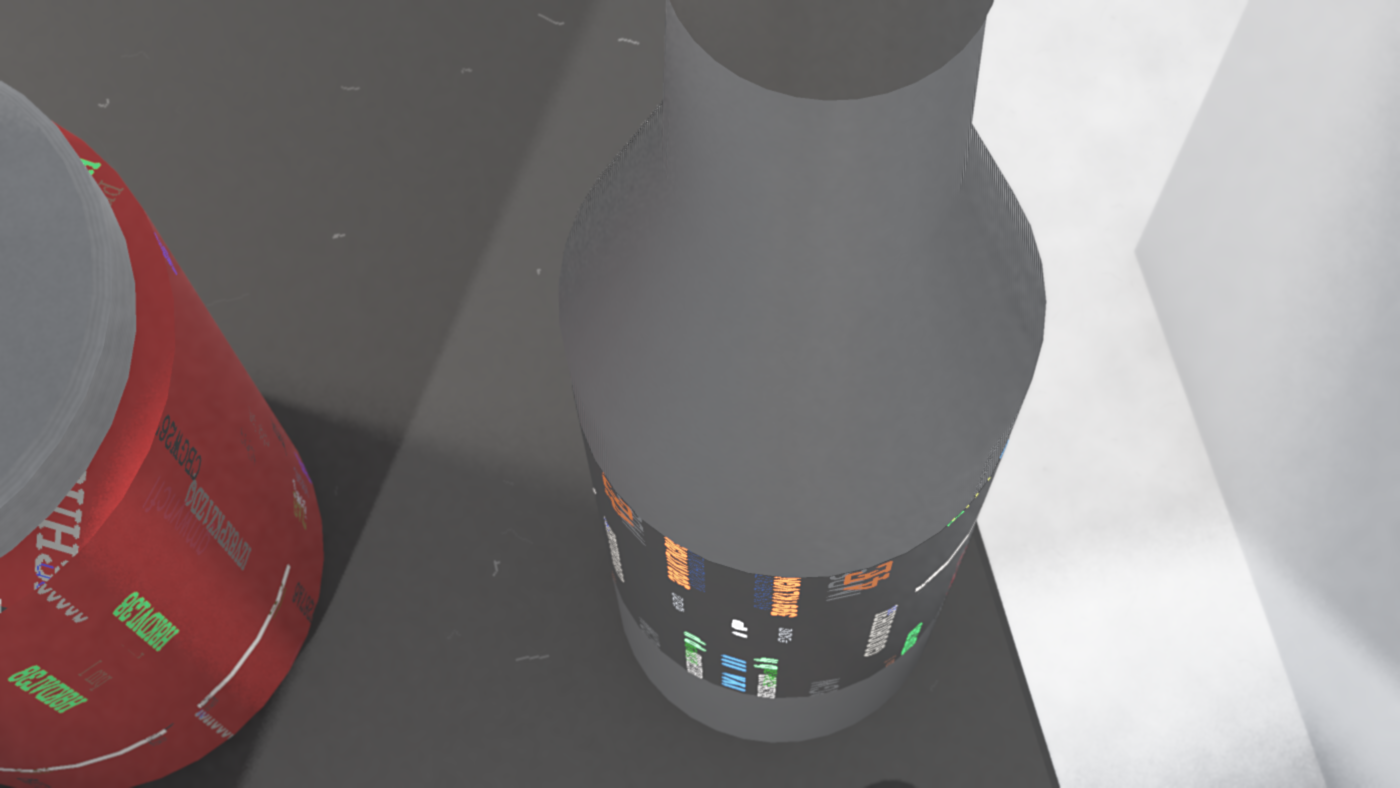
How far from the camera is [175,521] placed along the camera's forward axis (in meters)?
0.285

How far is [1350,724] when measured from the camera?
3.622ft

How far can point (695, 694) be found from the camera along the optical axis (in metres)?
0.344

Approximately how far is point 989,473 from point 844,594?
26mm

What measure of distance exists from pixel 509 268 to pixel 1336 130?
642 mm

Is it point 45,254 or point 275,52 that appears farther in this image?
point 275,52

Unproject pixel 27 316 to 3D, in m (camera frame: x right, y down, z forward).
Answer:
(-0.085, -0.010, 0.252)

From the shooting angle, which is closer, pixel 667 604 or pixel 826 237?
pixel 826 237

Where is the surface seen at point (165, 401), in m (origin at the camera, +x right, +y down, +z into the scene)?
(-0.072, 0.001, 0.269)

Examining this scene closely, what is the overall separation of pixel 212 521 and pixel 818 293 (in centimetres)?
13.1

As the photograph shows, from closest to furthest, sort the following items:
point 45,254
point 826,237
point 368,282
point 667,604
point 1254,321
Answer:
point 826,237 → point 45,254 → point 667,604 → point 368,282 → point 1254,321

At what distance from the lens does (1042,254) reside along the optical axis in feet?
4.226

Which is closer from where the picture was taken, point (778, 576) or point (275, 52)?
point (778, 576)

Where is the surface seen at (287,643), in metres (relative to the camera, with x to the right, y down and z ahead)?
(-0.074, 0.045, 0.357)

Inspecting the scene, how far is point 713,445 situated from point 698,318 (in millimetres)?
20

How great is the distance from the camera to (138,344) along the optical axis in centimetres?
26.8

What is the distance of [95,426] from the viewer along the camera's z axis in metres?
0.257

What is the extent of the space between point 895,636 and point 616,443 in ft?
0.282

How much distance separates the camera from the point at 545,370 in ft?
1.281

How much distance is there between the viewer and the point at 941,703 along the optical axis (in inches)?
14.43

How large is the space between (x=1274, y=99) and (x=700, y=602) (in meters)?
0.795

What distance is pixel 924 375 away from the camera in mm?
219

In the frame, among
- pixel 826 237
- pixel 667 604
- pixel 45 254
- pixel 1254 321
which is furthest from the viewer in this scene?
pixel 1254 321
